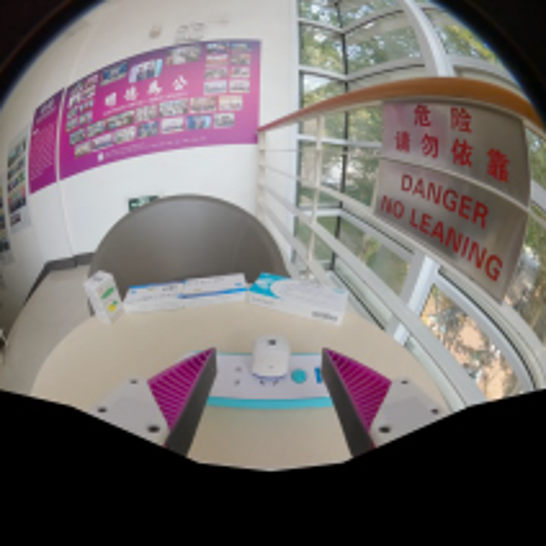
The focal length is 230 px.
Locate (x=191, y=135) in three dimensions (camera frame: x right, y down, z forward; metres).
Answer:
(-0.719, -1.218, 1.630)

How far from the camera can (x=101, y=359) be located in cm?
23.3

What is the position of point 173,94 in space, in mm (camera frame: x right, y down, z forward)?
(-878, -1579, 1352)

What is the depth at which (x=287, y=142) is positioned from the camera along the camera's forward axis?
6.195 feet

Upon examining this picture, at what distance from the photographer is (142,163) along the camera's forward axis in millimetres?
1634

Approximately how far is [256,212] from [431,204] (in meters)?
1.943

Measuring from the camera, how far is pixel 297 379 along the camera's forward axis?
0.215 metres

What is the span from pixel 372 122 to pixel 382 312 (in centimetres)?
187.7

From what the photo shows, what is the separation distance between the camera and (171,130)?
154.8cm

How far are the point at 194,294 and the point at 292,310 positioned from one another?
0.161 meters

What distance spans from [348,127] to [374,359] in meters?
2.533

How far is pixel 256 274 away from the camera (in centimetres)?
91.5

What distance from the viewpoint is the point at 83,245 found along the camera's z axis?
1816 mm

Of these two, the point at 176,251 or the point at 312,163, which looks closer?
the point at 176,251

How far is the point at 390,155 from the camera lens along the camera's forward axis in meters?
0.415

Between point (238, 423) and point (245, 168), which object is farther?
point (245, 168)

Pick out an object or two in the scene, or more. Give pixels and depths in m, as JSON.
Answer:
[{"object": "small white box", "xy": [101, 292], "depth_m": 0.276}, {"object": "pale tabletop", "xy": [112, 367], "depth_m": 0.228}, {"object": "purple poster", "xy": [150, 104], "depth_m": 1.335}, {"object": "white power strip", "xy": [271, 356], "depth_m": 0.203}]

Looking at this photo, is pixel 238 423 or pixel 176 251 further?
pixel 176 251
